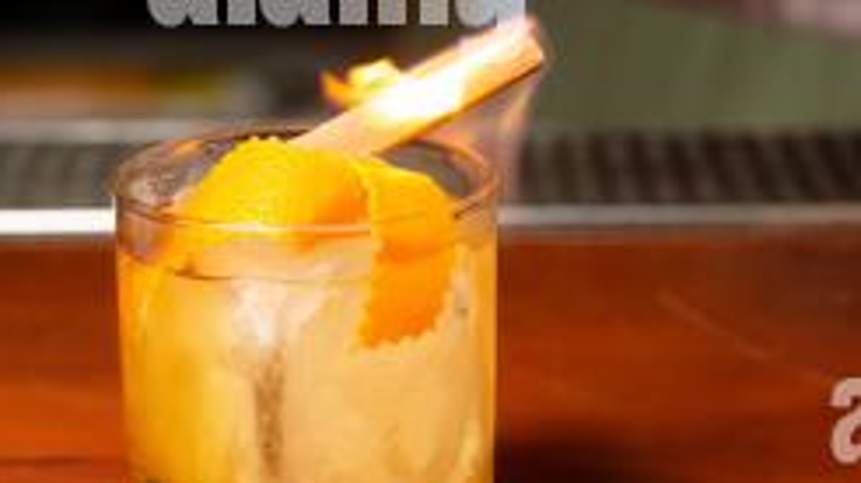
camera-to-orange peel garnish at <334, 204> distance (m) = 0.70
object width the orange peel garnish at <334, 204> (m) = 0.04
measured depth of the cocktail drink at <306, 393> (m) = 0.70
